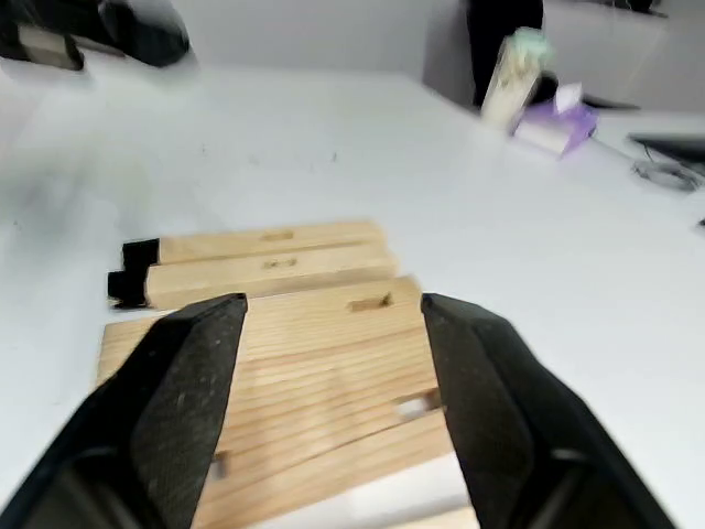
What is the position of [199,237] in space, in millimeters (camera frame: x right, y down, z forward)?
(-130, -41, 299)

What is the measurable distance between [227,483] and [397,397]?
0.102m

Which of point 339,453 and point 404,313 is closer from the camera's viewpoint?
point 339,453

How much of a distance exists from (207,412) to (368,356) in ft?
0.511

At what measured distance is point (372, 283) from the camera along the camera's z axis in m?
0.272

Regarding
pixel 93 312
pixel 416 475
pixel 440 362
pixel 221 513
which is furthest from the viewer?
pixel 93 312

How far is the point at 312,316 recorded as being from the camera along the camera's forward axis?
0.243 meters

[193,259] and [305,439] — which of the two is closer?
[305,439]

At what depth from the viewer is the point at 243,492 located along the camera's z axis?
0.160 m

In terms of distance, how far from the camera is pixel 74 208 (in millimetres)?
320

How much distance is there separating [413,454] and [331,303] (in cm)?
11.5

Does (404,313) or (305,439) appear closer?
(305,439)

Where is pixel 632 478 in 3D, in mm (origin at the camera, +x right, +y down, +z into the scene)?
(40, 27, 46)

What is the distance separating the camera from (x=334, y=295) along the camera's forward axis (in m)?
0.259

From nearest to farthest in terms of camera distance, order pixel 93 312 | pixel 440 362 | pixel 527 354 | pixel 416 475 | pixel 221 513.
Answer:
pixel 527 354 → pixel 440 362 → pixel 221 513 → pixel 416 475 → pixel 93 312

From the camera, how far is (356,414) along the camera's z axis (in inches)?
7.64

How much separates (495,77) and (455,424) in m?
0.738

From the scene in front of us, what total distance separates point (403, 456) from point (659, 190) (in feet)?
2.017

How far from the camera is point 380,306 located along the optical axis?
25.8 cm

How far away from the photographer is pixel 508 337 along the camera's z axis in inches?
2.67

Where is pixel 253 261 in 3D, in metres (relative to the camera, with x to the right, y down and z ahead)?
(-0.077, -0.018, 0.280)

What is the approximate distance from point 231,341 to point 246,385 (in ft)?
0.383

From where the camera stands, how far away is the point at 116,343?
0.687ft
